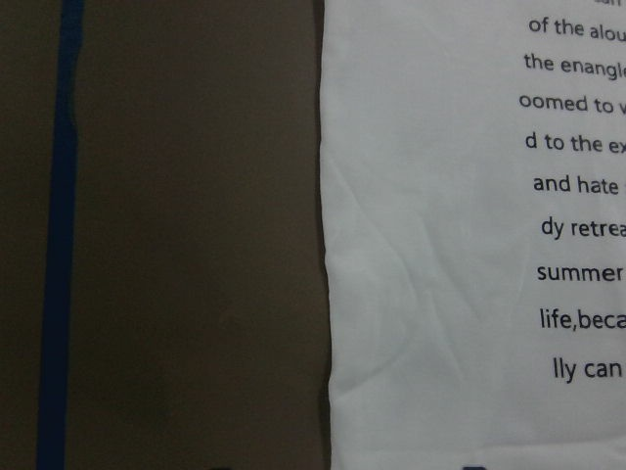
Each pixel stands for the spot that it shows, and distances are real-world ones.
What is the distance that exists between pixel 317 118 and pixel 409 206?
60 mm

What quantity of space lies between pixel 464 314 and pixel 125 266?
14.9cm

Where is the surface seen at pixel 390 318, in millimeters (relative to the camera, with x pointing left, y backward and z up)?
(-34, -202, -36)

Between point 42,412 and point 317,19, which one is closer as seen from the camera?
point 42,412

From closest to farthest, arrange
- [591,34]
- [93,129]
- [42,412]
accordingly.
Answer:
[42,412] < [93,129] < [591,34]

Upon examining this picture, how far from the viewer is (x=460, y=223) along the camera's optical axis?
0.706ft

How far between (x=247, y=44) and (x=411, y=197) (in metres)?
0.106

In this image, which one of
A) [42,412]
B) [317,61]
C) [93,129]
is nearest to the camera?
[42,412]

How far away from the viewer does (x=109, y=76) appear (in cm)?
20.3

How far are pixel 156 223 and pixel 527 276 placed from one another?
0.564 ft

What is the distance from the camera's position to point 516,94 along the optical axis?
0.765 feet

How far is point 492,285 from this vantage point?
21.2 cm

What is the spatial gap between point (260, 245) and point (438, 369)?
0.314 ft

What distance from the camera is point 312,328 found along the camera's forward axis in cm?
19.7

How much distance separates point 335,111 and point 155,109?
3.25 inches

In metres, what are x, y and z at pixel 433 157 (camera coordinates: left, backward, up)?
(-0.058, -0.220, 0.039)

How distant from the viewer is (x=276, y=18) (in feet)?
0.725

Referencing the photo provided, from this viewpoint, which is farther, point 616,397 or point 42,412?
point 616,397

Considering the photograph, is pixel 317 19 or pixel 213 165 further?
pixel 317 19

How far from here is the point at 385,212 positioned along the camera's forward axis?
0.210 meters

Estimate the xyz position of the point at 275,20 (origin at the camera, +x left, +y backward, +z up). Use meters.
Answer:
(0.019, -0.221, 0.106)

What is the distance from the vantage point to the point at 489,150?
22.5 cm

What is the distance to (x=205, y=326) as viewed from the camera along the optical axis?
0.623 feet
